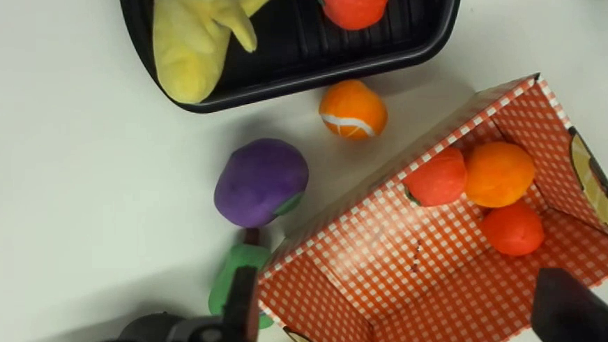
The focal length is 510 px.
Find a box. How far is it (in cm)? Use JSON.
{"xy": [405, 246], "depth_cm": 49.3}
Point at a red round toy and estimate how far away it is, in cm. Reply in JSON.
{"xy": [512, 228], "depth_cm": 43.8}
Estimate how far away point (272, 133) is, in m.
0.458
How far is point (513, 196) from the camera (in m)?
0.426
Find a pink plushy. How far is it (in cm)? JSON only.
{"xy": [436, 176], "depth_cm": 41.5}
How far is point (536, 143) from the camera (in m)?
0.408
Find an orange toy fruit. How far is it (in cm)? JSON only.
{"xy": [500, 174], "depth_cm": 41.8}
